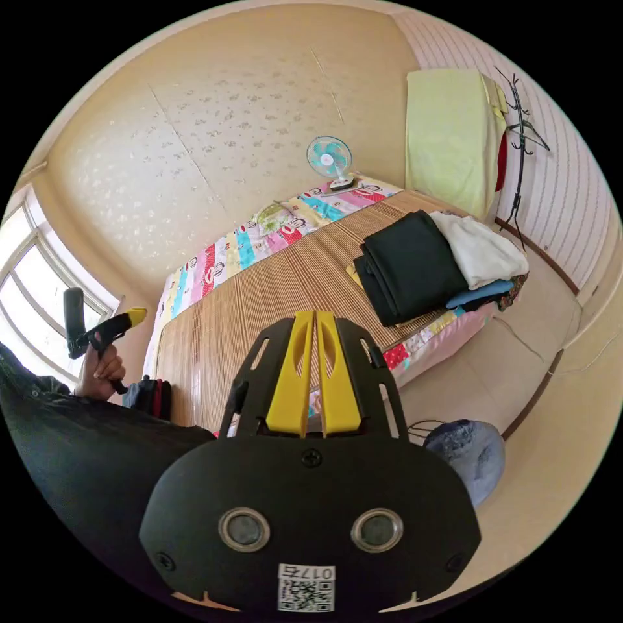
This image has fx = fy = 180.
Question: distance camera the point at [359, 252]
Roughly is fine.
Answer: about 63 centimeters

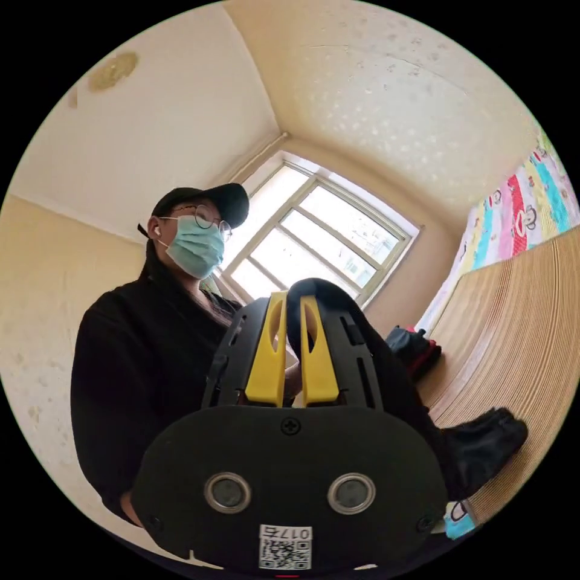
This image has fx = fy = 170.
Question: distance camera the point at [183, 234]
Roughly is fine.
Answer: about 30 centimeters

